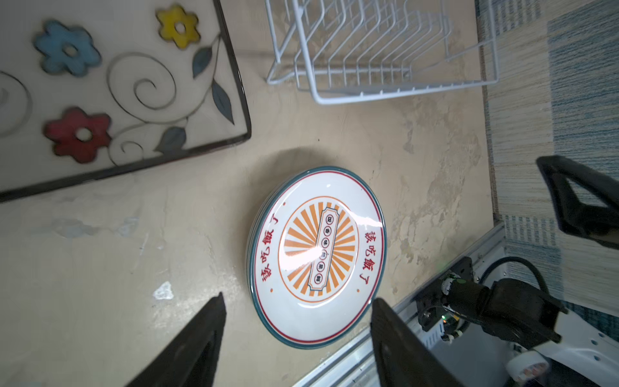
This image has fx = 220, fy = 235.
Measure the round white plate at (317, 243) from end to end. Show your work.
Actual size ≈ 19.8 cm
Edges: (314, 169), (320, 346)
Size in the image = √((320 − 314)² + (346 − 169)²) = 177 px
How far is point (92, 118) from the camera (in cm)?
15.5
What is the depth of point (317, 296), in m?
0.278
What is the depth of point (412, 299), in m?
0.409
